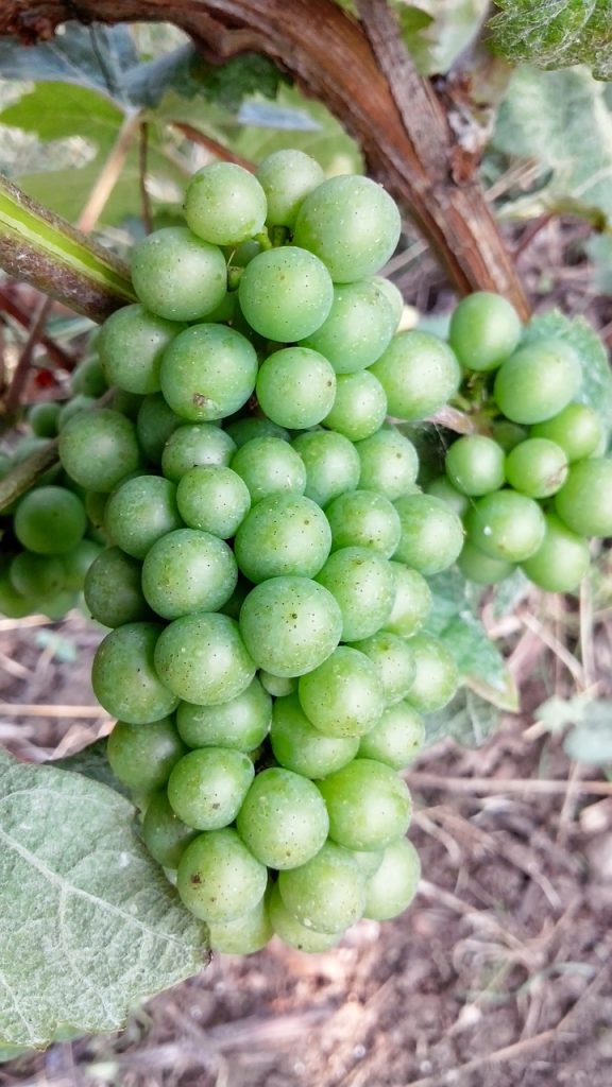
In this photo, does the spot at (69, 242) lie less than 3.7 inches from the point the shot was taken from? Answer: No
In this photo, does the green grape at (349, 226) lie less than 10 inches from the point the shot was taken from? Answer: Yes
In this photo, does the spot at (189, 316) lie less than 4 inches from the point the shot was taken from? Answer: No
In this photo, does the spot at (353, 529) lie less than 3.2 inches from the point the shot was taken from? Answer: No
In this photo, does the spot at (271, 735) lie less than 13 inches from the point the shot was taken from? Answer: Yes
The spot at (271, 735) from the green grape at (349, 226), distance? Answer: Best guess: 2.8 inches.
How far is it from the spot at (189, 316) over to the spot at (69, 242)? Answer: It's about 0.9 inches.
